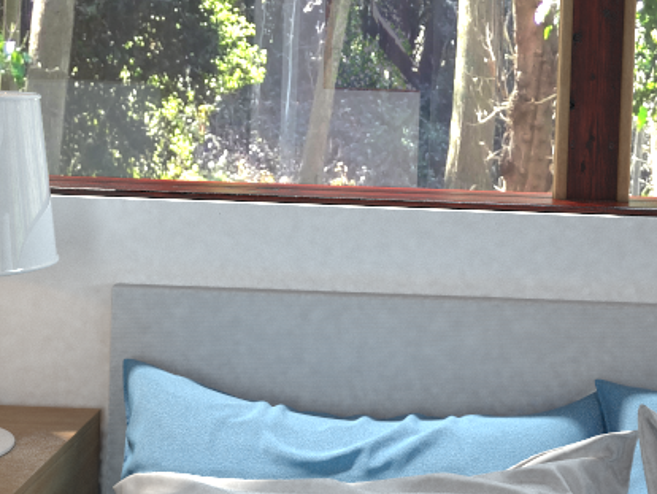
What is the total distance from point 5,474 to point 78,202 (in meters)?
0.58

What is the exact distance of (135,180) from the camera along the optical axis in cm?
278

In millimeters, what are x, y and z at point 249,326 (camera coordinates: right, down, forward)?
(-142, 142, 2609)

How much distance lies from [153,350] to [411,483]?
66 cm

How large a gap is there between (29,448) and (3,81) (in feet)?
2.51

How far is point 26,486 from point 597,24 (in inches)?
52.2

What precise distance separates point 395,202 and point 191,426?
561 mm

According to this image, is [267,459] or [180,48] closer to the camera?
[267,459]

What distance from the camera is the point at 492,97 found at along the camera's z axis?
268 centimetres

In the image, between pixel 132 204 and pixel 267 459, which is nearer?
pixel 267 459

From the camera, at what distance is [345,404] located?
2613 mm

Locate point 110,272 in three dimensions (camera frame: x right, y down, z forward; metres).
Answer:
(-0.40, 0.04, 2.66)

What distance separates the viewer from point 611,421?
246 centimetres

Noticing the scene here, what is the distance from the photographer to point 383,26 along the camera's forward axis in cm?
269

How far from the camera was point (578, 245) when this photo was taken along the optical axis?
8.42 feet

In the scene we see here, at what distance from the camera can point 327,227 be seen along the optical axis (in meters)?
2.61

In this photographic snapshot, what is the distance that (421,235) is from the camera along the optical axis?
2.59m

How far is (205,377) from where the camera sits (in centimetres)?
263

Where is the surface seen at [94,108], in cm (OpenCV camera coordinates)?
(-46, -27, 276)

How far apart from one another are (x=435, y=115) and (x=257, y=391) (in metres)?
0.62
